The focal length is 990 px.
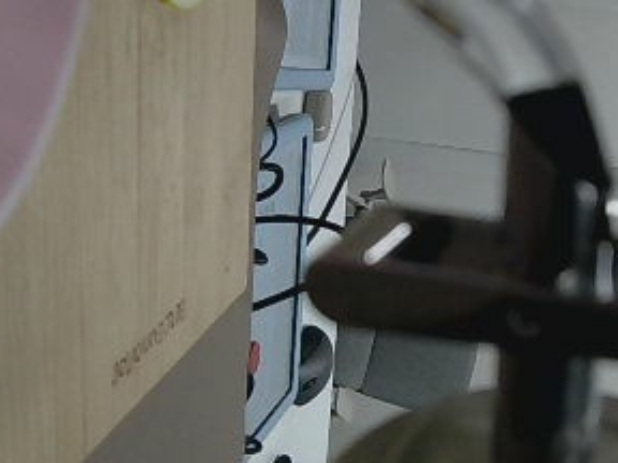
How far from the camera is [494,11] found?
16.3 cm

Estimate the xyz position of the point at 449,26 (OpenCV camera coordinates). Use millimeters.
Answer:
(25, -36, 173)

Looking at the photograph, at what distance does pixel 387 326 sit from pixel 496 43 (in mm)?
51

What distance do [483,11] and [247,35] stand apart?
12.67 inches

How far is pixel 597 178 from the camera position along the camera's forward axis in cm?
14.5

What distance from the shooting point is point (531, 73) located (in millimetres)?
146

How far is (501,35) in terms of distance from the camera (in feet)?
0.517

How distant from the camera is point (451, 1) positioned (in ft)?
0.562

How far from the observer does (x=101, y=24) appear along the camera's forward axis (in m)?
0.337

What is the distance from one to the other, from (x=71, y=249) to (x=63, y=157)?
0.033 meters

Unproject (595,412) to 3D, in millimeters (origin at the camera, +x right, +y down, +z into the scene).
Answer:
(46, 29, 157)

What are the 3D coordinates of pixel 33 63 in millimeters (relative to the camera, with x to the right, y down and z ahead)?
(-27, -17, 102)

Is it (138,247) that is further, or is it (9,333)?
(138,247)

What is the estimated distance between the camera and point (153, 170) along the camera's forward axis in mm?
394

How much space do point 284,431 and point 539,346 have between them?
1.017 m

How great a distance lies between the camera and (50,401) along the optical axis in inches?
13.42

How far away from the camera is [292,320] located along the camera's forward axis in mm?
993

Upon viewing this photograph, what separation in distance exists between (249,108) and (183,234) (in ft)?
0.294

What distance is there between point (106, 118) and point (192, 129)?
0.261 feet
